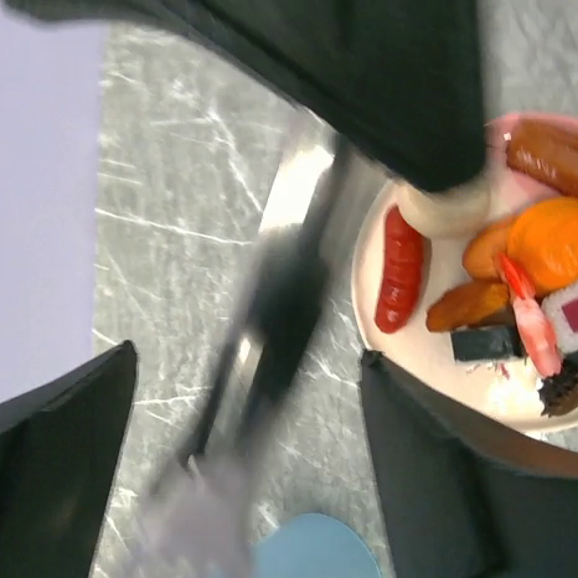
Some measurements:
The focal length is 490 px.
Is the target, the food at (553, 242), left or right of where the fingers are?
right
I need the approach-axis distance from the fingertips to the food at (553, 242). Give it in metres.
~0.121 meters
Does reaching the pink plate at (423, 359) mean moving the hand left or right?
right
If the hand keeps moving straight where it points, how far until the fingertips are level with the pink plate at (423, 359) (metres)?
~0.112 meters
